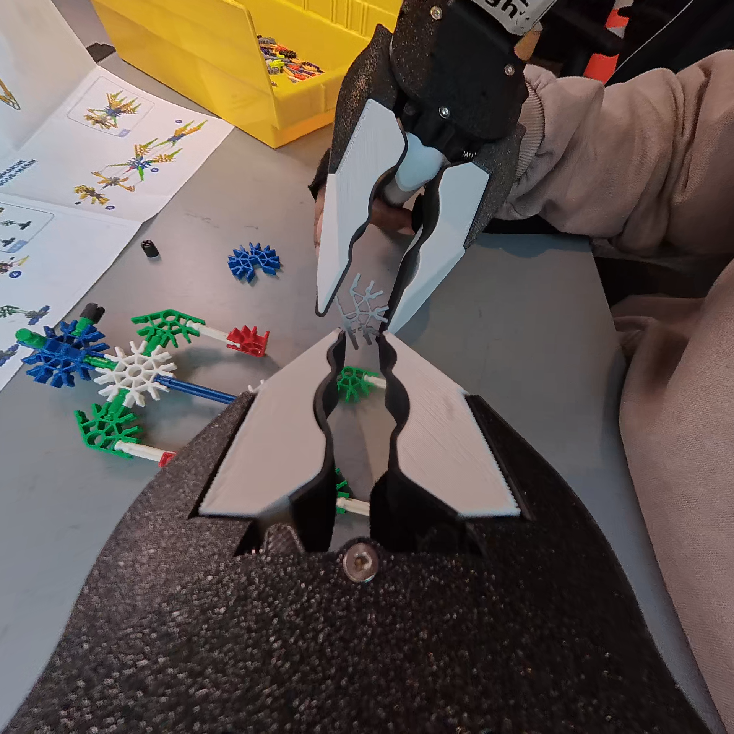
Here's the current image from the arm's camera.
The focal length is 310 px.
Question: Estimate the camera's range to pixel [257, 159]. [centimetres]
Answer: 31.3 centimetres

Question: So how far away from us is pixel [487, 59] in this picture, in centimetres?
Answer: 15.2 centimetres

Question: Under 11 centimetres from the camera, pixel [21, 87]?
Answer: no

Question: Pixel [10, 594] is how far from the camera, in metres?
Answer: 0.133 metres

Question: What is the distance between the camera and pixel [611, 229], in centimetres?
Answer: 29.2 centimetres

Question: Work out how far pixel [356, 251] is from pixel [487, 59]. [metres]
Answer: 0.141 metres

